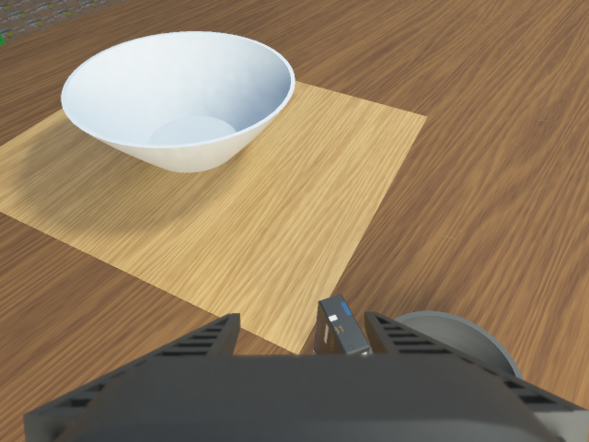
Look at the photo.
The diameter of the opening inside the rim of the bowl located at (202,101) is 8.4 inches.
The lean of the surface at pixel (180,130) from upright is 90°.
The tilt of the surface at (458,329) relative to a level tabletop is 78°.
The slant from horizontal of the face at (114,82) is 52°.
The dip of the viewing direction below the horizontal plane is 46°.
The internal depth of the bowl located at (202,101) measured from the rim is 2.9 inches.
